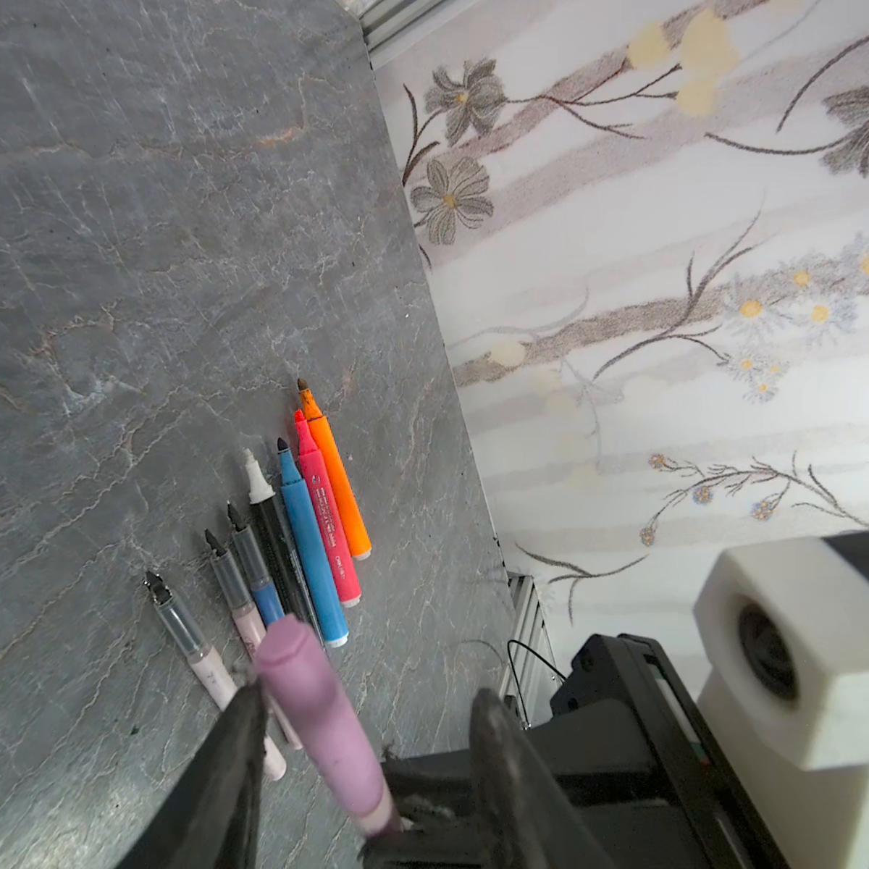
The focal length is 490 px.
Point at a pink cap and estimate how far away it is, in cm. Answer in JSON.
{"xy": [297, 677], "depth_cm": 9.3}
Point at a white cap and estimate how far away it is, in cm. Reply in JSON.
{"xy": [259, 484], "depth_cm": 26.1}
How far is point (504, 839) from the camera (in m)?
0.07
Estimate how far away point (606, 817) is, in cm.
12.3
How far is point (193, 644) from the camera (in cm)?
21.0
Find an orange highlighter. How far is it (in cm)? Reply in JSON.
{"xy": [355, 532], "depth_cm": 32.6}
